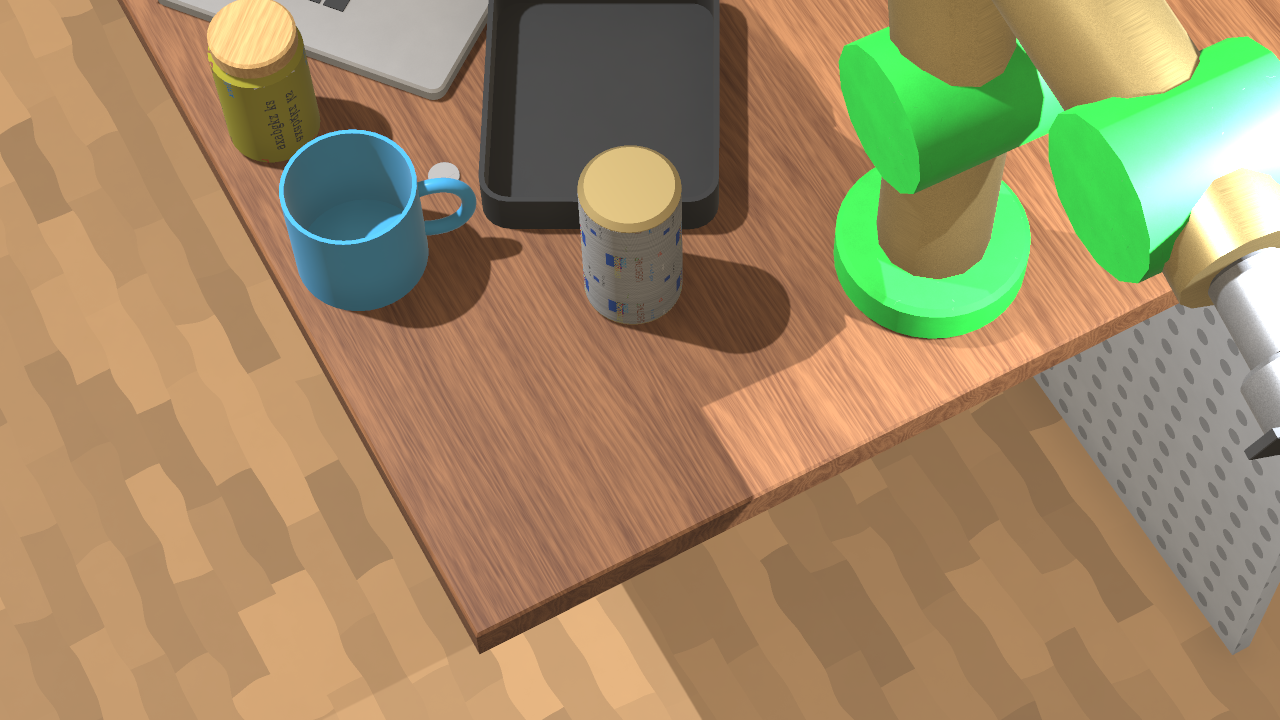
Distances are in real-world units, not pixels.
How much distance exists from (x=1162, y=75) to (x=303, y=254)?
0.606 metres

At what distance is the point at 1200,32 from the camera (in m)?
1.808

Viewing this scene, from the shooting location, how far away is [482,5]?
1817 millimetres

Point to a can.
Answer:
(631, 234)

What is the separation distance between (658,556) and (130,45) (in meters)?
1.484

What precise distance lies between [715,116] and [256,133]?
31.3cm

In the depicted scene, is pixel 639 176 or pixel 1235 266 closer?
pixel 1235 266

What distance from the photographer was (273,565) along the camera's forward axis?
8.447 ft

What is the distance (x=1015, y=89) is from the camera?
1.506 metres

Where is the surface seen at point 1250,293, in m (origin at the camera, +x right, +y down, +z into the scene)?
(0.313, -0.034, 1.303)

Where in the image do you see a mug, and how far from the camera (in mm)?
[360, 204], 1744 mm

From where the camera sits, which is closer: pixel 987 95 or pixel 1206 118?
pixel 1206 118

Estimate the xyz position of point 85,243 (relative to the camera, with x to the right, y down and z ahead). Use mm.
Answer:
(-604, -127, 2770)

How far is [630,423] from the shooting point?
1661 millimetres

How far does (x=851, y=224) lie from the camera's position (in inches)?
66.61

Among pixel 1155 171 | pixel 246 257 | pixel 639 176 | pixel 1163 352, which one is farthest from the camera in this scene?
pixel 246 257

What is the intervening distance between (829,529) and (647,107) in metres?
0.894

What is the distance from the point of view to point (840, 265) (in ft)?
5.544

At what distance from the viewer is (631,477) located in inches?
64.61
